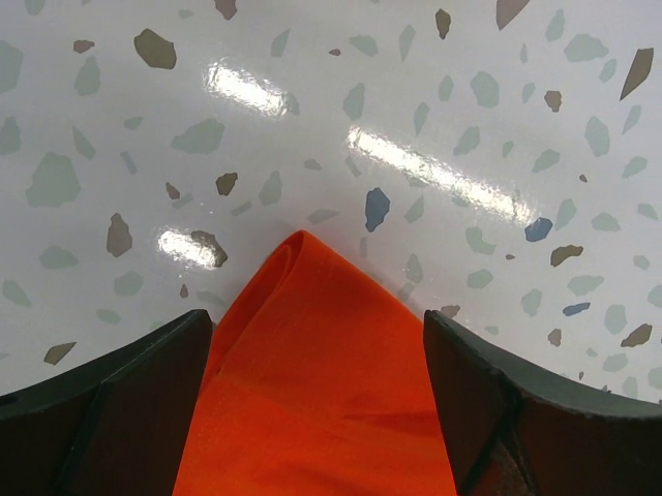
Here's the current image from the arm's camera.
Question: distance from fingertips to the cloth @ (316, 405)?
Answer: 0.084 m

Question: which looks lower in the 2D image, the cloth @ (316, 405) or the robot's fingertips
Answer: the cloth @ (316, 405)

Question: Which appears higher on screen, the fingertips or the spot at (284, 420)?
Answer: the fingertips

